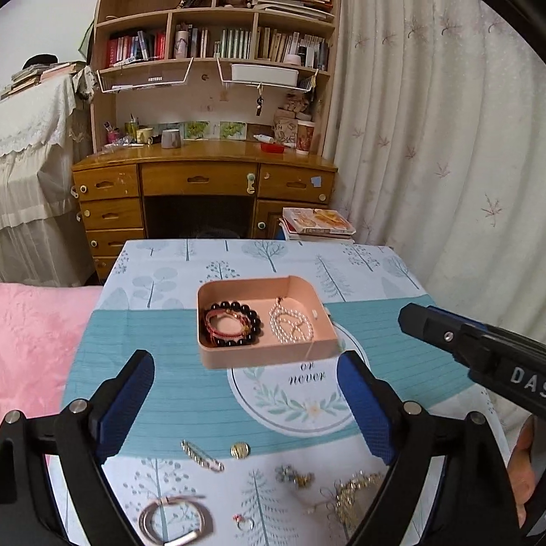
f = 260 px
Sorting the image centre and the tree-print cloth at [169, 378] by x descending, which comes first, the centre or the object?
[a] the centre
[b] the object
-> [a]
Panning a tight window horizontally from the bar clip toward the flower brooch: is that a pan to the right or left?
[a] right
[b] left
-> [a]
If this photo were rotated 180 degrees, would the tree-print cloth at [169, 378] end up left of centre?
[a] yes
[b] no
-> [b]
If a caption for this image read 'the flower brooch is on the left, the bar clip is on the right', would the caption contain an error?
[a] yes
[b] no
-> [a]
